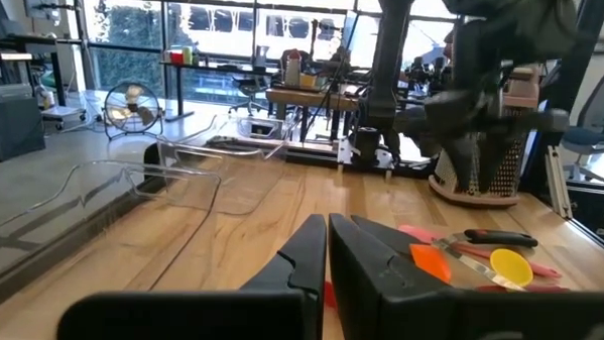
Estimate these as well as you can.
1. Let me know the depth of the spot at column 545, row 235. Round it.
About 21 in
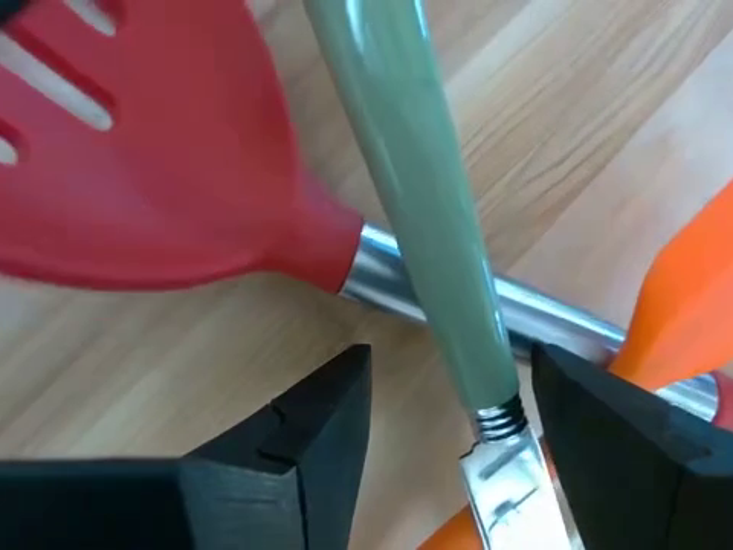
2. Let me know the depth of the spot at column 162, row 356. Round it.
About 4 in
